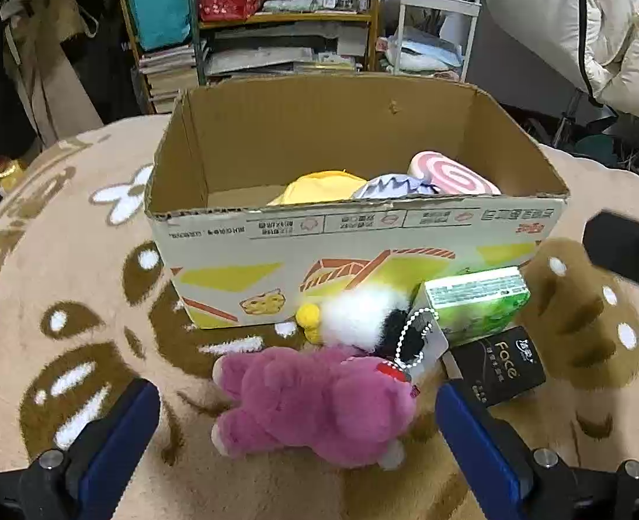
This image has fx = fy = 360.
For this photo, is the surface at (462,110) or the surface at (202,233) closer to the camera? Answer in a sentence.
In this photo, of the surface at (462,110) and the surface at (202,233), the one closer to the camera is the surface at (202,233).
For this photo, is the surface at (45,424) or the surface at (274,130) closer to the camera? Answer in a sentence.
In this photo, of the surface at (45,424) and the surface at (274,130), the one closer to the camera is the surface at (45,424).
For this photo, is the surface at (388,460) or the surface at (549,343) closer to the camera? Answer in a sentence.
In this photo, of the surface at (388,460) and the surface at (549,343), the one closer to the camera is the surface at (388,460).
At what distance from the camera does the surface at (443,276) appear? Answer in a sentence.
Seen from the camera, the surface at (443,276) lies at a depth of 22.3 cm.
